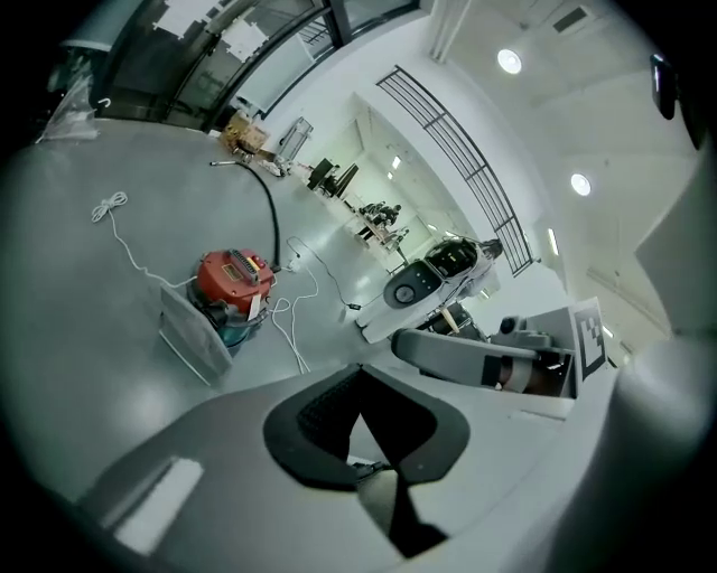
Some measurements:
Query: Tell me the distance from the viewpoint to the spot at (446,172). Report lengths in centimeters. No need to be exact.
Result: 323 cm
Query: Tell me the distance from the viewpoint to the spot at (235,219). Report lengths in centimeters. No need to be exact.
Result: 117 cm
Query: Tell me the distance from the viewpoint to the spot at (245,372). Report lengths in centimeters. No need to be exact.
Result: 65 cm
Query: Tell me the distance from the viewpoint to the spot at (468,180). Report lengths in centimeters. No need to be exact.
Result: 323 cm
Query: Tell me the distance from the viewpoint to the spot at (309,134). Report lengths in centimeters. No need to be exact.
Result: 290 cm
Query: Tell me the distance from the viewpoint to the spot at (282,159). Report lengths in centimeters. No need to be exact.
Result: 278 cm
